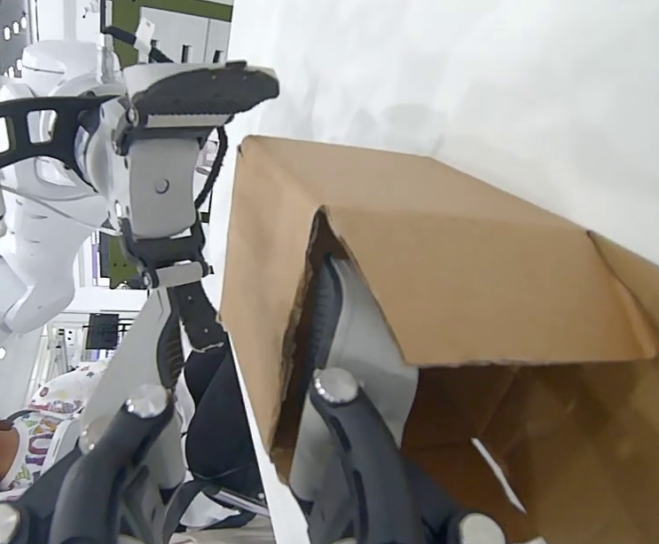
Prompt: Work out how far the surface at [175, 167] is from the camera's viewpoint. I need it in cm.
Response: 21.0

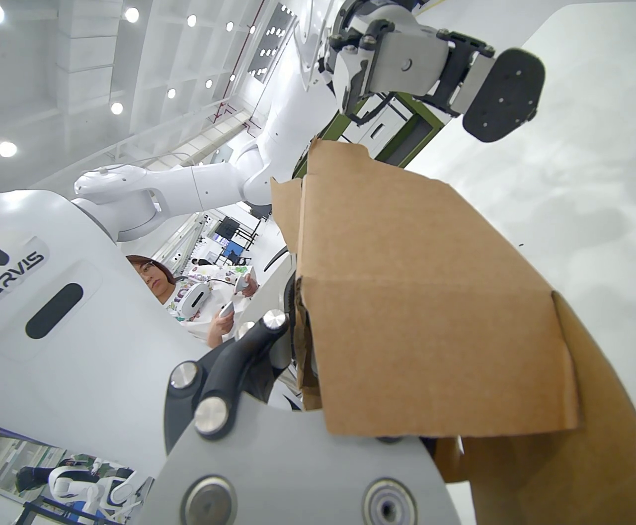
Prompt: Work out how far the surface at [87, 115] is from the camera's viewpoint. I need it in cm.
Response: 384.7

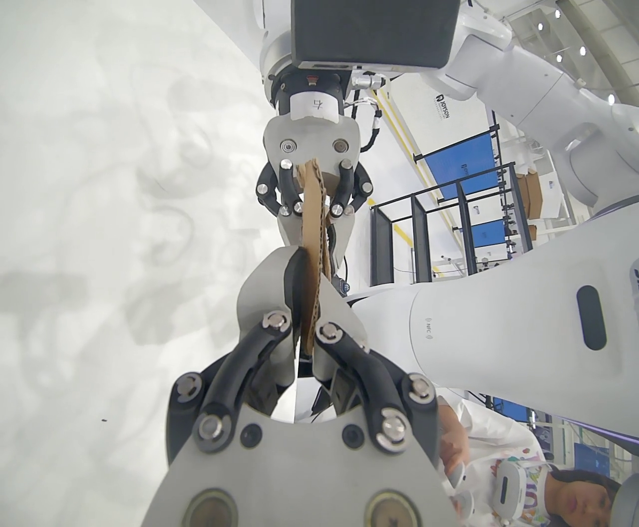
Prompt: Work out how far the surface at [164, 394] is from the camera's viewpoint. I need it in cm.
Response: 26.3

